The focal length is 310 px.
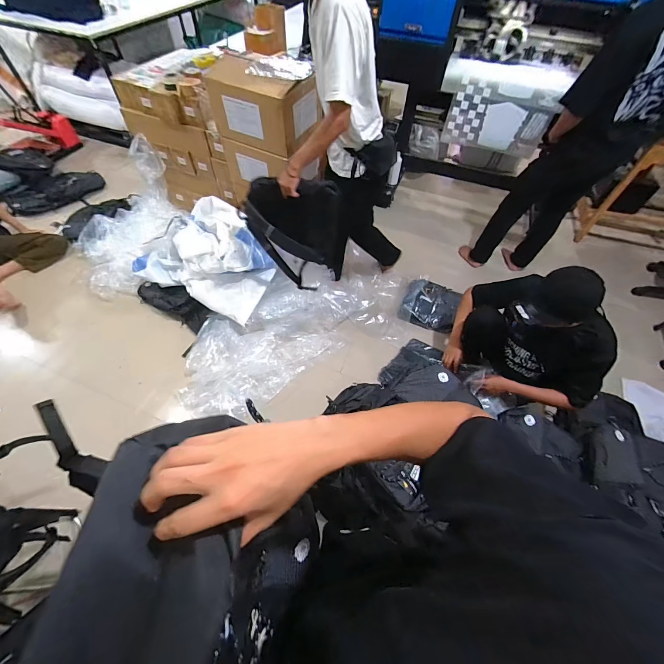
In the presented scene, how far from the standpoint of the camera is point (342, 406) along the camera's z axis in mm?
1298

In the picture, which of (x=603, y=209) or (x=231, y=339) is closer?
(x=231, y=339)

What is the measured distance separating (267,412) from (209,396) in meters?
0.287

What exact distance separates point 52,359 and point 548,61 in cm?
316.7

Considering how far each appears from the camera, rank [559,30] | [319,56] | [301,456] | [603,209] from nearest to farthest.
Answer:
1. [301,456]
2. [319,56]
3. [559,30]
4. [603,209]

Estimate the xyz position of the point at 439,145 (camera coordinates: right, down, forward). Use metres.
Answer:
(0.827, -1.434, 2.383)

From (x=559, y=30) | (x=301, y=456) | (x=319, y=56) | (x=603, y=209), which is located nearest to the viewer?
(x=301, y=456)

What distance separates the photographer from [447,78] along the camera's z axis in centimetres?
174.6

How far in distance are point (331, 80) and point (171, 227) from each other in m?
1.297

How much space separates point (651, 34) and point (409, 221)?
4.674ft

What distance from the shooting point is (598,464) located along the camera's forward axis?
1.018m

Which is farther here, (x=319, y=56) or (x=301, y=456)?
(x=319, y=56)

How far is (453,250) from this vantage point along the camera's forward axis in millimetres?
2324

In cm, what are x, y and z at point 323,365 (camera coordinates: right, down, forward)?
(-4.5, 17.9, 164.0)

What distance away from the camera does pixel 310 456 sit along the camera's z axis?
0.950 ft

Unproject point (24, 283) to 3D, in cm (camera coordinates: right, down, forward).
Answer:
(-183.0, -28.7, 184.5)

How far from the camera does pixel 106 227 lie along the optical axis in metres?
1.923

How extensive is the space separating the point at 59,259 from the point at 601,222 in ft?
11.765

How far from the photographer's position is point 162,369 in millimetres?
1620

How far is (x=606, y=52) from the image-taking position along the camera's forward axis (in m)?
1.255

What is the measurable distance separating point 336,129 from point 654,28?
115.8cm

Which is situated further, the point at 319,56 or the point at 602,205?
the point at 602,205

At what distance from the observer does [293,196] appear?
50.41 inches
